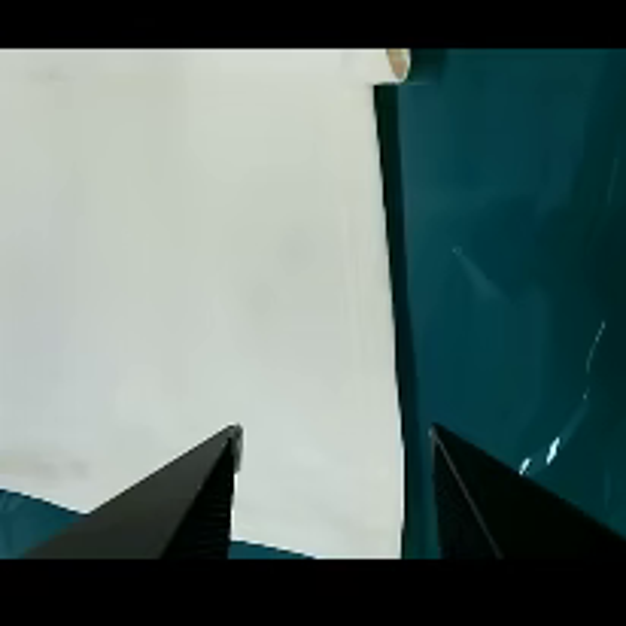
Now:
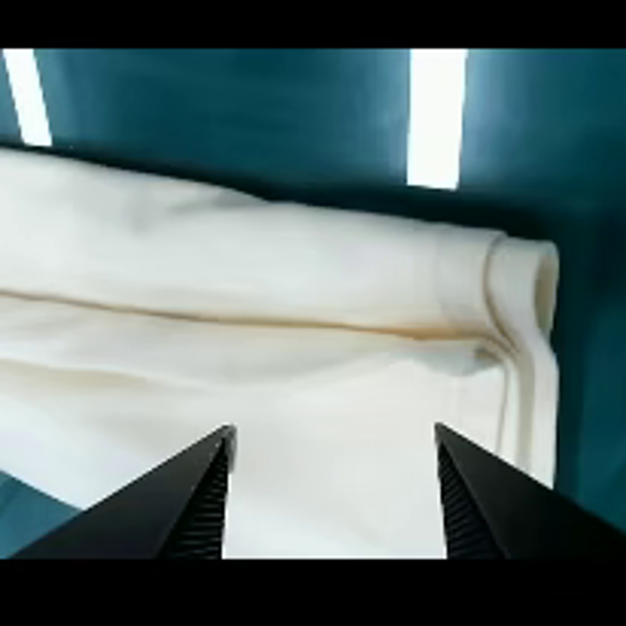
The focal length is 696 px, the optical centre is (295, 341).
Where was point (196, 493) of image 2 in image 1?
on the gripper
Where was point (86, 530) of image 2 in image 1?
on the gripper
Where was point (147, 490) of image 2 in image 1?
on the gripper
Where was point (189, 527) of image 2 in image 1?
on the gripper
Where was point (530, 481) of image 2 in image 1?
on the gripper
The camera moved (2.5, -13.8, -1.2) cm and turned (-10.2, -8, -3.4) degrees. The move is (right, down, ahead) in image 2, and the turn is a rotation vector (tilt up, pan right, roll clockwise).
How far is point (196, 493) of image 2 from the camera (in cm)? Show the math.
Match in image 1: it moves with the camera, so can't triangulate
Depth ≈ 13.2 cm
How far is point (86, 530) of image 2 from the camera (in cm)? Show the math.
Match in image 1: it moves with the camera, so can't triangulate
Depth ≈ 11.0 cm
